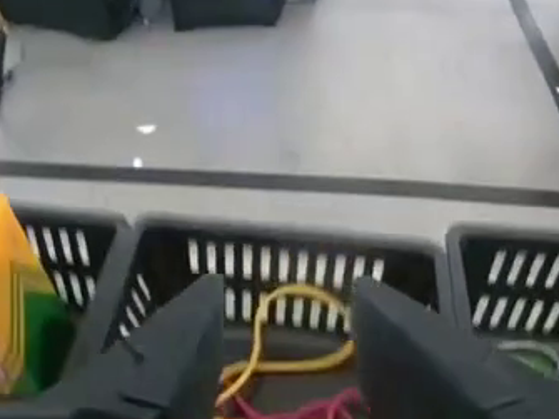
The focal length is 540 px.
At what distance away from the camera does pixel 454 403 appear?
7.0 cm

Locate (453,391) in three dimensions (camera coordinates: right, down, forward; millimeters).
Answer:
(22, 23, 71)

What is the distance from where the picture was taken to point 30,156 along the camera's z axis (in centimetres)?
172.1

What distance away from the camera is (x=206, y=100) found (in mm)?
1931

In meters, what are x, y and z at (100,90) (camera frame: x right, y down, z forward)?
(-0.668, -0.442, 1.965)

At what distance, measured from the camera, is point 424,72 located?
81.74 inches

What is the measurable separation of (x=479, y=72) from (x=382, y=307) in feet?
7.174

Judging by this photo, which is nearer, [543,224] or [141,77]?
[543,224]

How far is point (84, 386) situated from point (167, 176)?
1.647 meters

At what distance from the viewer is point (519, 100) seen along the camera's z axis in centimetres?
196.2

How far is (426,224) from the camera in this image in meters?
1.551

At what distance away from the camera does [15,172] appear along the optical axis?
1.665m

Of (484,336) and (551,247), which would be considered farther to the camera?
(484,336)

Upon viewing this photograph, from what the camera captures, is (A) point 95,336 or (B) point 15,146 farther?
(B) point 15,146

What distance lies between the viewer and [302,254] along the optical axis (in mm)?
203

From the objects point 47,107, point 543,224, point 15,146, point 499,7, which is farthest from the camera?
point 499,7

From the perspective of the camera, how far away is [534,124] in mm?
1874

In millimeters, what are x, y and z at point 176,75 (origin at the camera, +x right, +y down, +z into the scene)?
(-398, -510, 2034)

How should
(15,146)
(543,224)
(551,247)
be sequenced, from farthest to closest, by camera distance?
(15,146)
(543,224)
(551,247)

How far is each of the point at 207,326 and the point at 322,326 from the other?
141 mm

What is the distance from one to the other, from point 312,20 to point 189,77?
0.650 meters

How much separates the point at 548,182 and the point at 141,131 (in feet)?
4.280

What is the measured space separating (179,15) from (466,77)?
1170mm
